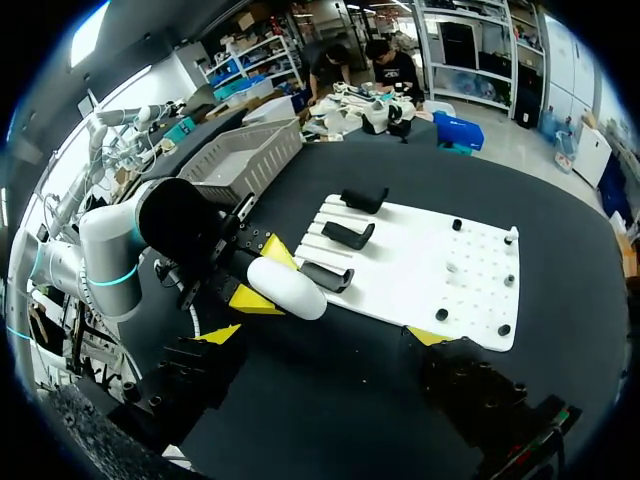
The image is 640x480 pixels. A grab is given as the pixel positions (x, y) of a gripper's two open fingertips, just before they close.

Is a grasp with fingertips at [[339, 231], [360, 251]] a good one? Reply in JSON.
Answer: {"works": false, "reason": "too_narrow"}

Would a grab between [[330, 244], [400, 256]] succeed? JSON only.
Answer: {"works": false, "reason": "finger_hits_object"}

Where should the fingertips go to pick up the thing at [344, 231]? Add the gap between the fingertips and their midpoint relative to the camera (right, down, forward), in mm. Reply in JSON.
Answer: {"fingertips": [[343, 255], [355, 227]], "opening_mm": 43, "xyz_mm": [32, -13, 265]}

